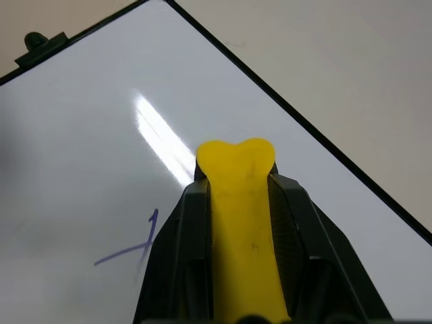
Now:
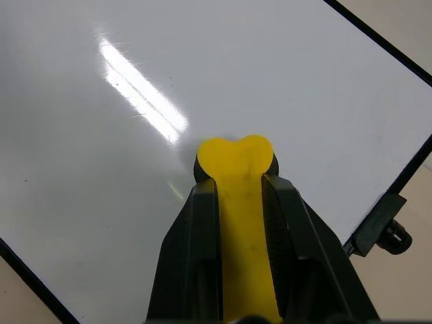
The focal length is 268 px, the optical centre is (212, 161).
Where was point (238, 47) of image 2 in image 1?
hidden
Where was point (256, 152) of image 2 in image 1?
moved
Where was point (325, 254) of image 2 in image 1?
on the gripper
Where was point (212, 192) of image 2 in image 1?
on the gripper
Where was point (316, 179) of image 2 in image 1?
out of view
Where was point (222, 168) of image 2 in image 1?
moved
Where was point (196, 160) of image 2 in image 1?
on the gripper
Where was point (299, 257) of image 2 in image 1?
on the gripper
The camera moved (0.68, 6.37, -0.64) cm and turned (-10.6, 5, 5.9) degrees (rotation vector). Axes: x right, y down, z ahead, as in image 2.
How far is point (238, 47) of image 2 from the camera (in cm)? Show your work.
In image 1: hidden, so can't triangulate
Depth by eye ≈ 14.0 cm
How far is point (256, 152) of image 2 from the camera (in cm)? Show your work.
In image 1: it moved, so can't triangulate
Depth by eye ≈ 10.6 cm
